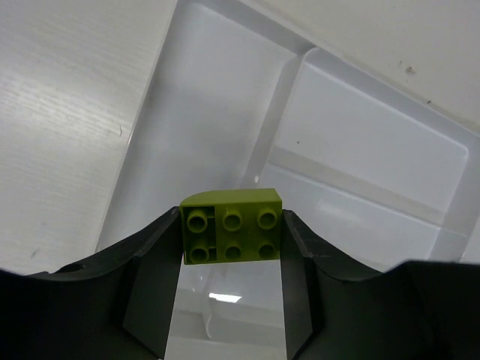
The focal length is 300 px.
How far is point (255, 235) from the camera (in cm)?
14.2
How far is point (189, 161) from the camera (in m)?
0.26
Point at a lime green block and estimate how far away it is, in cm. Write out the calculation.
Pixel: (229, 225)
Edge pixels: (230, 190), (234, 261)
Apparent span = sqrt((234 - 230)**2 + (261 - 190)**2) = 71 px
True span ~ 3.5 cm
Distance from the camera = focal length * true span / apparent span = 300 * 3.5 / 71 = 14.8 cm
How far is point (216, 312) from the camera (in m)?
0.29
